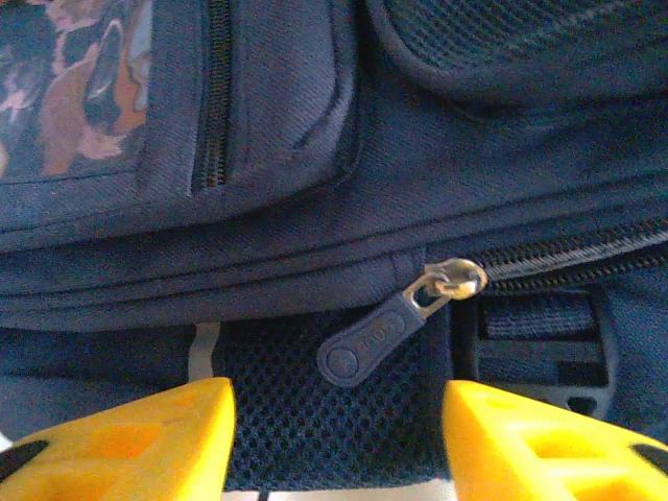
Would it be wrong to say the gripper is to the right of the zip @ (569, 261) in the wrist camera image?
yes
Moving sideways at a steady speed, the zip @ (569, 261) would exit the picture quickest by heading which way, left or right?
right
